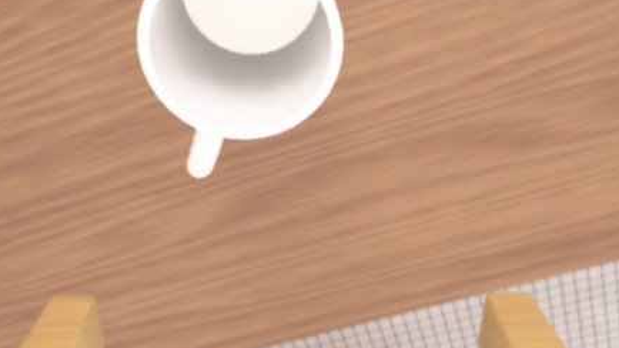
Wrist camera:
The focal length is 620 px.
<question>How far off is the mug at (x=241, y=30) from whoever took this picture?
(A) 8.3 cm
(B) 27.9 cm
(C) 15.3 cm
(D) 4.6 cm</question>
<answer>(B)</answer>
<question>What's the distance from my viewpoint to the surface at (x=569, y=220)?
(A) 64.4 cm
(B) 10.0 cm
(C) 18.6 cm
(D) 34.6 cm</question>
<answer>(D)</answer>
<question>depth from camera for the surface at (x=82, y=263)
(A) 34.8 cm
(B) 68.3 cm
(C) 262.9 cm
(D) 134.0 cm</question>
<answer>(A)</answer>
